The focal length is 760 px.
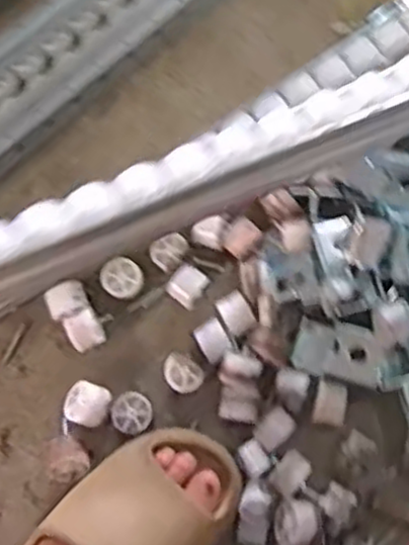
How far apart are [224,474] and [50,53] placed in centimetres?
44.6

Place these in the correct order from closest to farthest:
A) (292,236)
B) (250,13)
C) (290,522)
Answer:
1. (290,522)
2. (292,236)
3. (250,13)

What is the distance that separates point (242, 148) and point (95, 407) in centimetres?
28.8

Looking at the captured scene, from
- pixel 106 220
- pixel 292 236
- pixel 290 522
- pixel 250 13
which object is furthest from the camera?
pixel 250 13

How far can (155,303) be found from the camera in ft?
2.416

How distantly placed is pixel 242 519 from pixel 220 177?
31.5cm

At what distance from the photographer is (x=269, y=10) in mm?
817

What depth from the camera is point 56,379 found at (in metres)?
0.734

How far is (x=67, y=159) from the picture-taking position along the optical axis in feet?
2.603

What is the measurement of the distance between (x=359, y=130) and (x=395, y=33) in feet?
0.863

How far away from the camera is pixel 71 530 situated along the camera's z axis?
63.2 cm

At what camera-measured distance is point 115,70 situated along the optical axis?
2.537 ft

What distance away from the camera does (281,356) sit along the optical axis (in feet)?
2.221

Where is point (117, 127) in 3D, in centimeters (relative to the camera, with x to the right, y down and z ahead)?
(-9.0, -15.2, 79.2)

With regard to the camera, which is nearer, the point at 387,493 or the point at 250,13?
the point at 387,493

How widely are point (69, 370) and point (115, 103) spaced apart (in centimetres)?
27.3

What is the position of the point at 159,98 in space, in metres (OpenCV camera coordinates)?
(-0.047, -0.182, 0.784)

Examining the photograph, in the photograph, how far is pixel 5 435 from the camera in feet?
2.396

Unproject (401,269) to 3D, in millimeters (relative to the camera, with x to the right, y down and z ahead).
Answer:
(175, -3, 663)

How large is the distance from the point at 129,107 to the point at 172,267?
184 mm

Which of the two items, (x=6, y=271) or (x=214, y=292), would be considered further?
(x=214, y=292)

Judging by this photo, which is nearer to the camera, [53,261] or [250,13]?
[53,261]

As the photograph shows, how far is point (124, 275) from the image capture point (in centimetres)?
72.1
